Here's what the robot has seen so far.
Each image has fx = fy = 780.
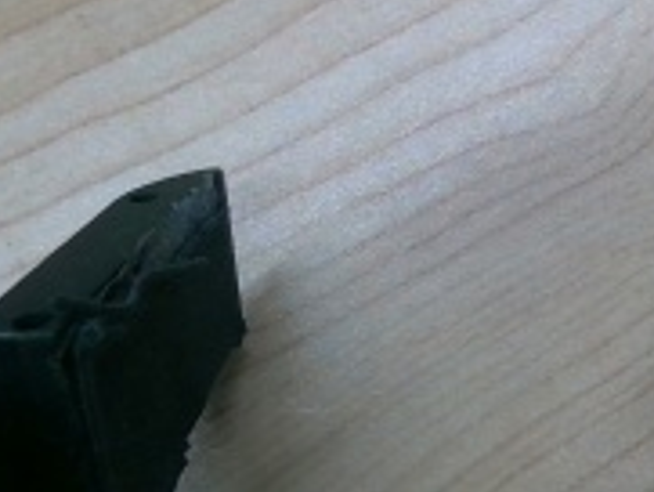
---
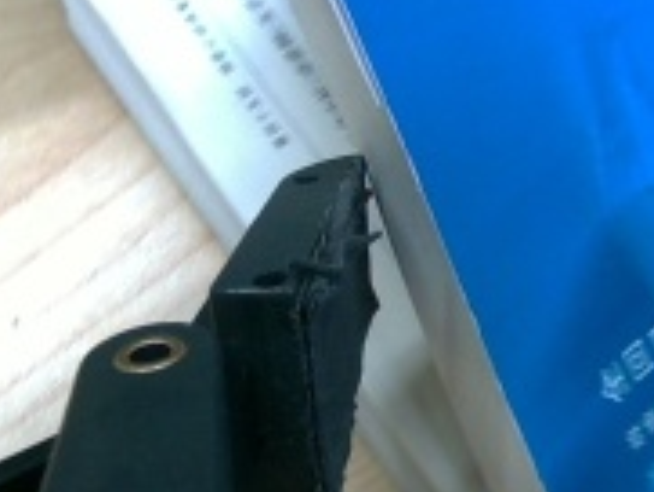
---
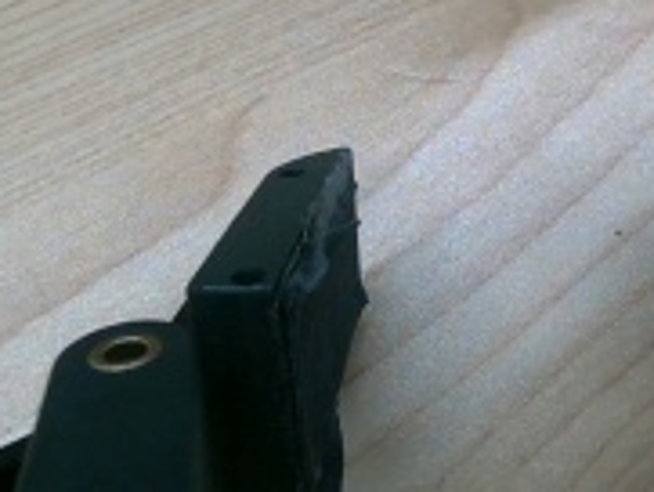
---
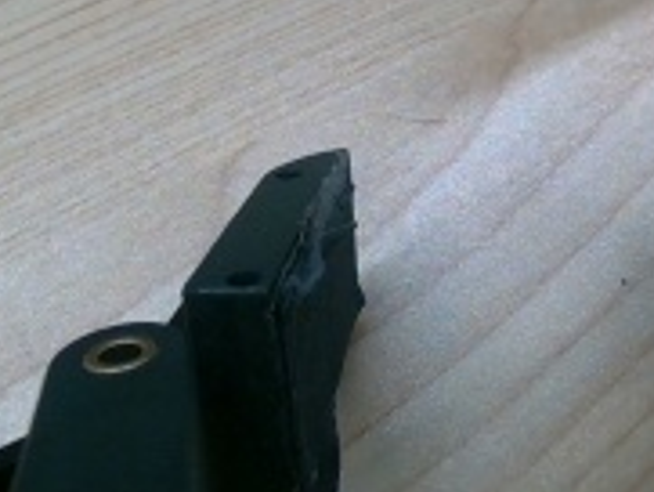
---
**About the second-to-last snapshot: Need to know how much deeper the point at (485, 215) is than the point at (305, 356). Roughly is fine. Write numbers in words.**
Three centimetres

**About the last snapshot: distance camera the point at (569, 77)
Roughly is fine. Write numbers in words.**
Twelve centimetres

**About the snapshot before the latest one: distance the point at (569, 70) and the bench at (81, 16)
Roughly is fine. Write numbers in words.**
Eight centimetres

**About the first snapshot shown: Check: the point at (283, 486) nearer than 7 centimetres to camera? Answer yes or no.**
No

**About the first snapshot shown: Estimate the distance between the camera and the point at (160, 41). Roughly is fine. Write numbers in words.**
Twelve centimetres

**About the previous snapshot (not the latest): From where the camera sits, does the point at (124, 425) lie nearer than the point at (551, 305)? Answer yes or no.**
Yes

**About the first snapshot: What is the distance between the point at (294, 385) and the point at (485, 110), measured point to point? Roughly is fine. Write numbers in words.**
Five centimetres

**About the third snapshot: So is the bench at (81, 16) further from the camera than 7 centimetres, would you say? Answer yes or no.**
Yes

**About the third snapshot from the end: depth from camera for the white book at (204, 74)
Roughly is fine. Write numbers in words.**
Sixteen centimetres

